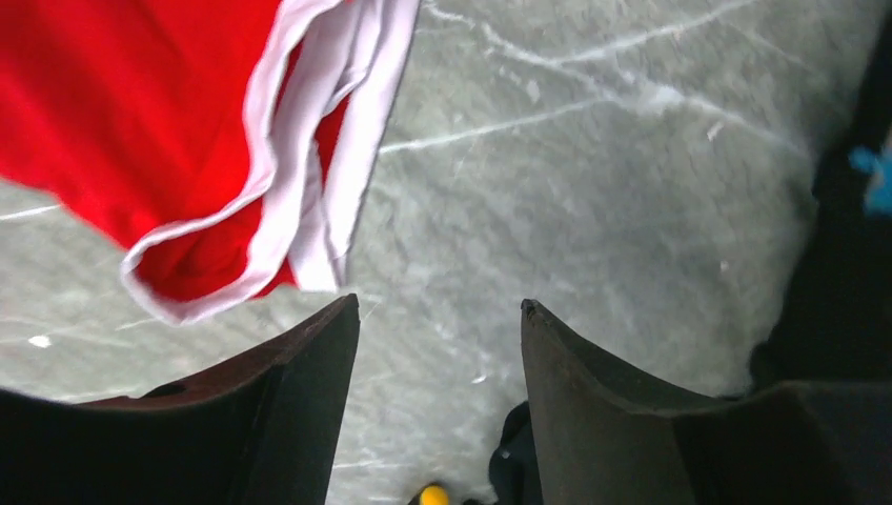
To be level with the underwear @ (196, 109), the gripper must still advance 83 mm.
The side offset from the fingertips to the red fabric @ (125, 73) works out to 126 mm to the left.
The left-right offset of the underwear @ (196, 109) with respect to the end effector is 101 mm to the left.
The photo places the red fabric @ (125, 73) at a depth of 180 mm.
